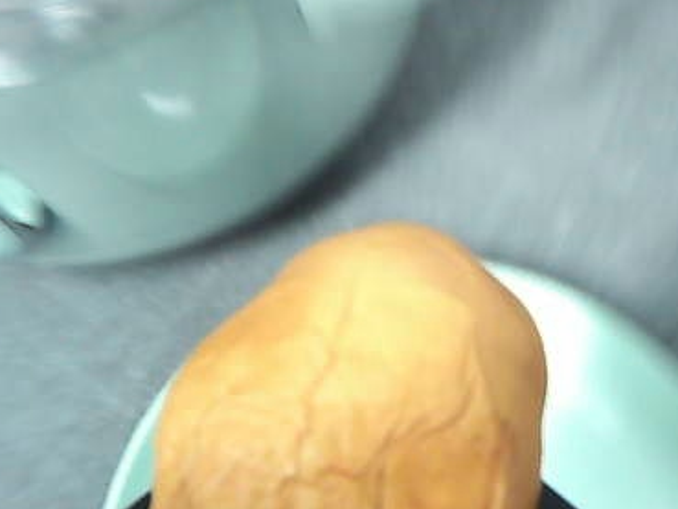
Is pixel (x=423, y=160) or is pixel (x=101, y=201) the farther one from the camera?
Answer:
pixel (x=423, y=160)
Please verify whether the lens is less than 600 mm from pixel (x=603, y=502).
Answer:
yes
How long would a straight line from pixel (x=147, y=90) to pixel (x=329, y=283) be?
Answer:
132 mm
How far would I have to move to get from pixel (x=136, y=298) to pixel (x=423, y=160) in a straight line?
Answer:
121 mm
Can you measure pixel (x=603, y=502) to pixel (x=101, y=201)?
Answer:
182 mm
Pixel (x=166, y=142) is how far from the camera?
Answer:
237 mm
